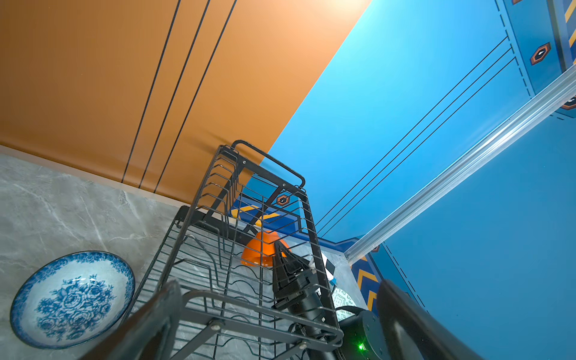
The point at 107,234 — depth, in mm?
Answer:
389 mm from the camera.
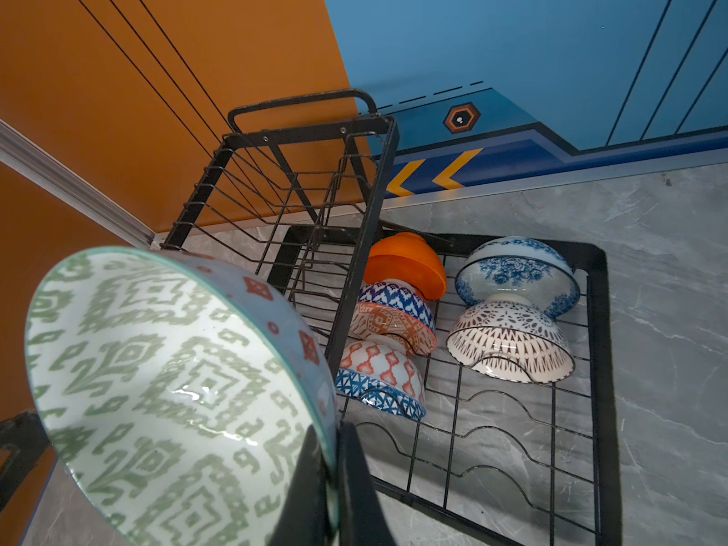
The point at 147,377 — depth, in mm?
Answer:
127 mm from the camera.
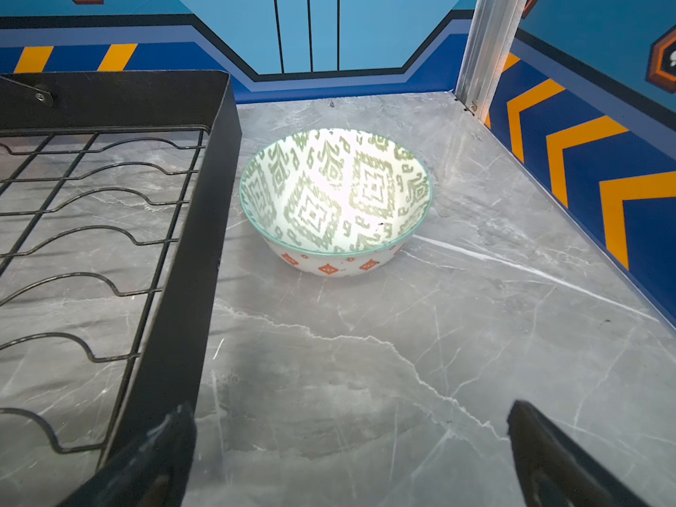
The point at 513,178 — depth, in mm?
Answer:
293 mm from the camera.
